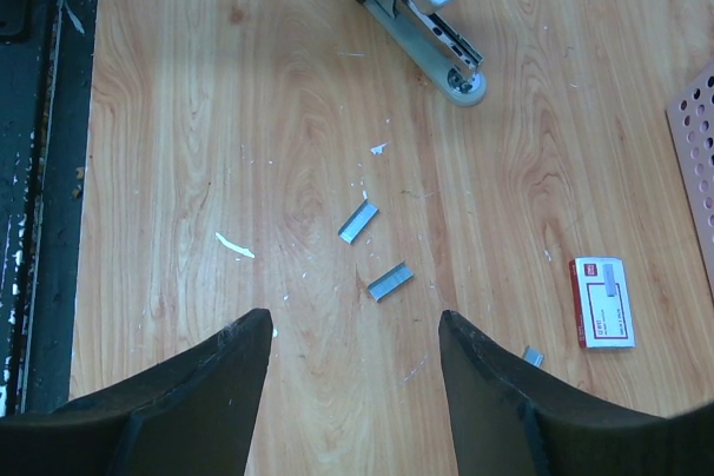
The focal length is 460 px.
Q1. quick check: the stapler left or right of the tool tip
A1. right

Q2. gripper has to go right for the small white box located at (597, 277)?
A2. Yes.

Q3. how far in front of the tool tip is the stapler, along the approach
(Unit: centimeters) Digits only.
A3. 27.8

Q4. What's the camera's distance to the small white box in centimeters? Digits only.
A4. 34.8

